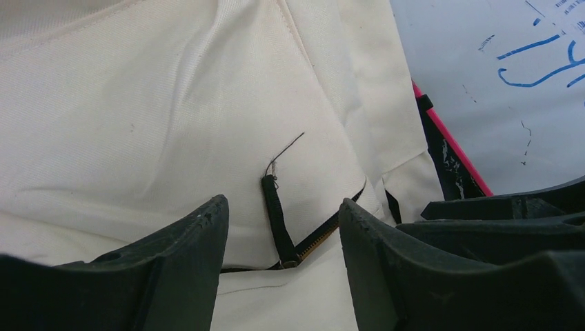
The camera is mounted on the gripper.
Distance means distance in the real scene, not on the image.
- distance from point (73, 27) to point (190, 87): 6.2 centimeters
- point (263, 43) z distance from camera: 17.0 centimeters
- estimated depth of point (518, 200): 18.6 centimeters
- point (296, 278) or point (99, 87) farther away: point (296, 278)
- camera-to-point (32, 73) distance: 14.5 centimeters
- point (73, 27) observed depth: 14.6 centimeters
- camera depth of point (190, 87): 15.9 centimeters
